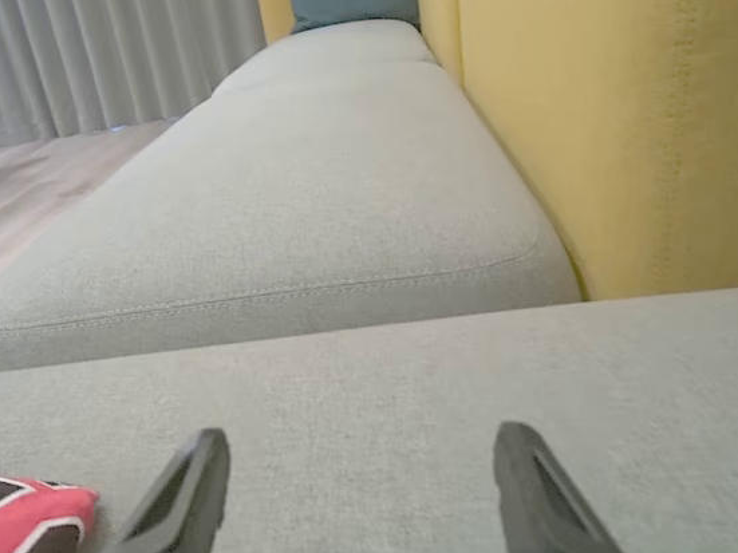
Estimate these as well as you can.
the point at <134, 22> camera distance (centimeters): 354
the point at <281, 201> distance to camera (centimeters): 64
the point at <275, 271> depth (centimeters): 55
